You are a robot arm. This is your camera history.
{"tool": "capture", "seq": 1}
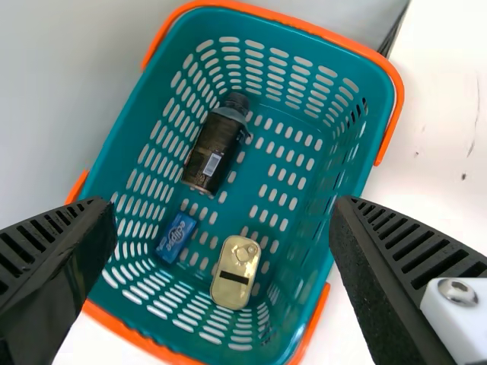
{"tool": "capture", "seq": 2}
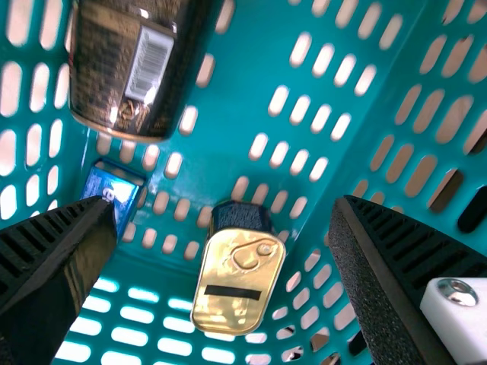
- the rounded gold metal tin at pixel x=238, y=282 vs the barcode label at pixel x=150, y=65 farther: rounded gold metal tin
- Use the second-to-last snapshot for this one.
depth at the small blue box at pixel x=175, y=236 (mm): 465
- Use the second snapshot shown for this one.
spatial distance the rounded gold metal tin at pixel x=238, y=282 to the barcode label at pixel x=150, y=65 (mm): 157
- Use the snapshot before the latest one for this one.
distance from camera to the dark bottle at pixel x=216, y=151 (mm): 439
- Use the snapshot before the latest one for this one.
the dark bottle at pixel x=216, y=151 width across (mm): 60
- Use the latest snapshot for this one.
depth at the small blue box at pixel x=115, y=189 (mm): 214
